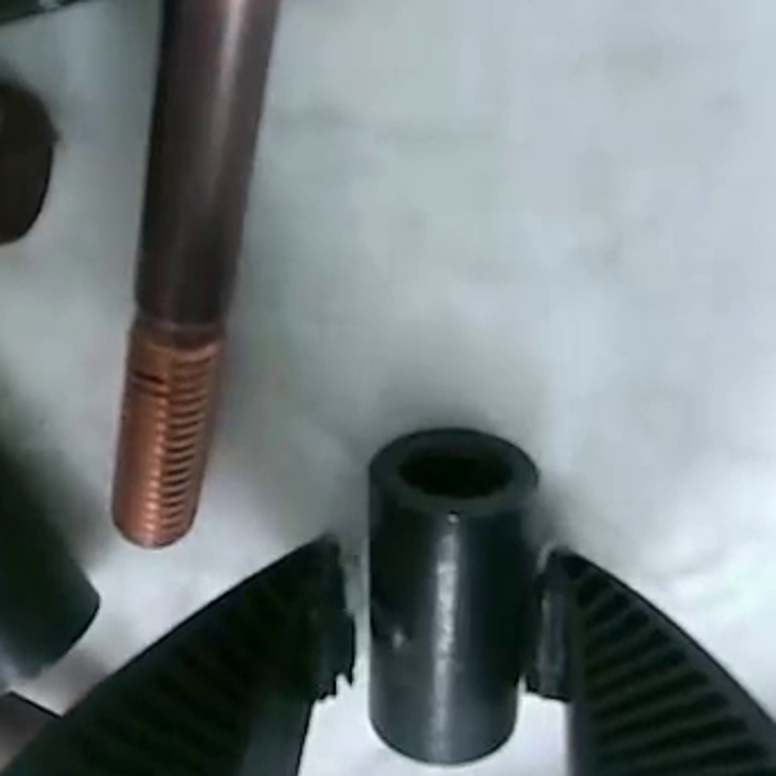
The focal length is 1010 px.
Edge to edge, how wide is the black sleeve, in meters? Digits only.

0.019

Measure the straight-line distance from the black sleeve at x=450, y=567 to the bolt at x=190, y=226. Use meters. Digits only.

0.044

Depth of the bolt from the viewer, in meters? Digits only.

0.099

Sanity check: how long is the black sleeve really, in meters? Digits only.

0.040

